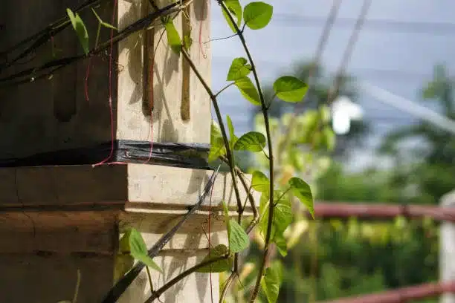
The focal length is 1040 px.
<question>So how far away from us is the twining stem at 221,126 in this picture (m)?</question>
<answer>1.50m</answer>
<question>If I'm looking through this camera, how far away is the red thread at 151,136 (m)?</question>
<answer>1.50m</answer>
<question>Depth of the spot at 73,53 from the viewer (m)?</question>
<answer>1.51m</answer>
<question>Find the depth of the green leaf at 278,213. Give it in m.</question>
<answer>1.53m</answer>
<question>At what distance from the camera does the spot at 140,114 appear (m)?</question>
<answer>1.49m</answer>
